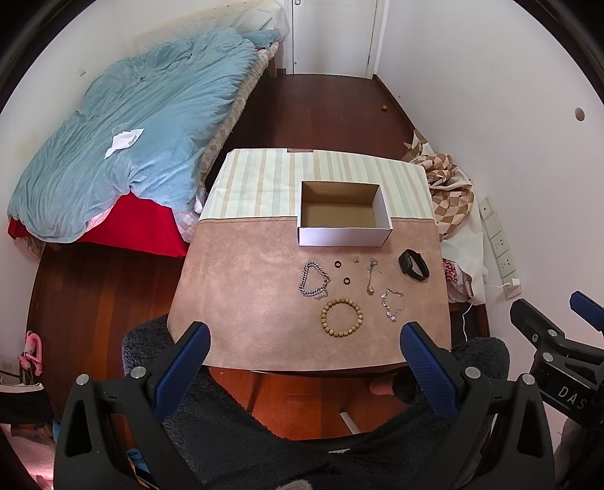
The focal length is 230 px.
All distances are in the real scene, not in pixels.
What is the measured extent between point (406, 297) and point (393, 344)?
0.10 metres

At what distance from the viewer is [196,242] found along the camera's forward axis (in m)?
0.48

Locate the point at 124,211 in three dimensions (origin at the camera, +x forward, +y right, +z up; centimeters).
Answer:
(55.0, -55.3, 13.7)

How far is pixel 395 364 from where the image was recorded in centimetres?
37.1

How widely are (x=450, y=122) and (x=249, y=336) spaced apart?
4.442 feet

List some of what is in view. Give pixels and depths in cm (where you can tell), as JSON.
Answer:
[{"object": "blue duvet", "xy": [157, 150], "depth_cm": 44.0}, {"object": "thin silver chain", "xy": [370, 268]}, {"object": "silver charm bracelet", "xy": [393, 304]}, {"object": "empty white cardboard box", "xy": [344, 213], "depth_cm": 51.4}, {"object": "wooden bead bracelet", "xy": [342, 316]}, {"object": "silver chain bracelet", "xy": [314, 280]}]

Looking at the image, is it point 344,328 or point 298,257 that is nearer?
point 344,328

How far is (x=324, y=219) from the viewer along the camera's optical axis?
507 millimetres

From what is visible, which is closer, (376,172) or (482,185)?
(376,172)

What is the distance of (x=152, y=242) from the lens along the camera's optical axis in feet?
2.25

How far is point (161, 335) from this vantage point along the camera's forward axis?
14.45 inches

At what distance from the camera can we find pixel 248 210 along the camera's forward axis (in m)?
0.52

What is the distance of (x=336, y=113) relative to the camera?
4.933ft

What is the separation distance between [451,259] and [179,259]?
3.752 feet

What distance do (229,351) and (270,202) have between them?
0.34m

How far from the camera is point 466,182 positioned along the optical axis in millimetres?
800

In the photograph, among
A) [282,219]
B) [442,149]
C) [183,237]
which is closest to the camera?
[282,219]

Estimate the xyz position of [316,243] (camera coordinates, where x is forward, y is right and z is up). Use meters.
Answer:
(0.466, 0.027, 0.025)
